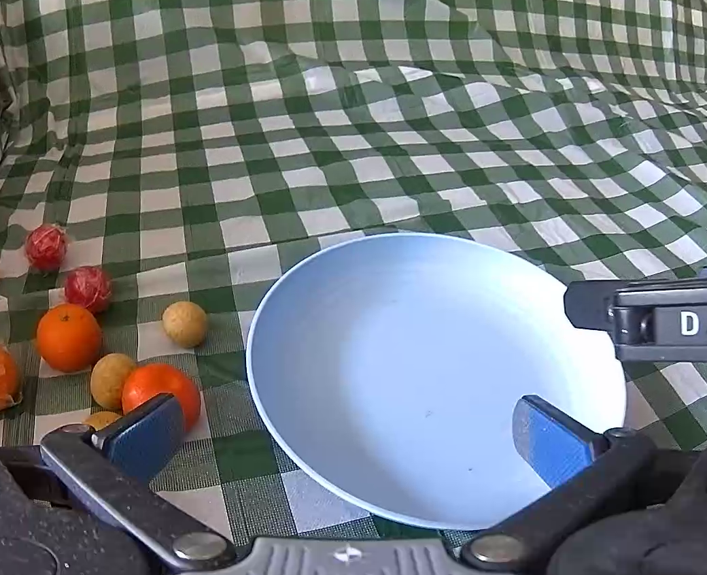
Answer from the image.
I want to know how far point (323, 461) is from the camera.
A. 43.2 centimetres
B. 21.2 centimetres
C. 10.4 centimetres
B
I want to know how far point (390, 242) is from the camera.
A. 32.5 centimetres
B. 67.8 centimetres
A
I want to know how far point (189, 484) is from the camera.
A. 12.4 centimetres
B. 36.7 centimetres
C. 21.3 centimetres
C
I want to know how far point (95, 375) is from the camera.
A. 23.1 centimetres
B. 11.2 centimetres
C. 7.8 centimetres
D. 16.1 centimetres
A
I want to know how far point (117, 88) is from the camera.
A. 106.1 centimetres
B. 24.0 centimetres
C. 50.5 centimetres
C
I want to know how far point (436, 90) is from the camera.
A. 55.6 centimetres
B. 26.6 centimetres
A
